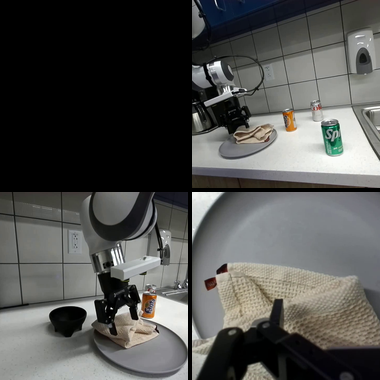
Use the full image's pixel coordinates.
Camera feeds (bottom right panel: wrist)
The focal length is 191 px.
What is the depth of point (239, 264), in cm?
20.8
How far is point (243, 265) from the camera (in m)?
0.207
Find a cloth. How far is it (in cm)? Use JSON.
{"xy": [287, 281], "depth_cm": 20.0}
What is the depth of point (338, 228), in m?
0.209
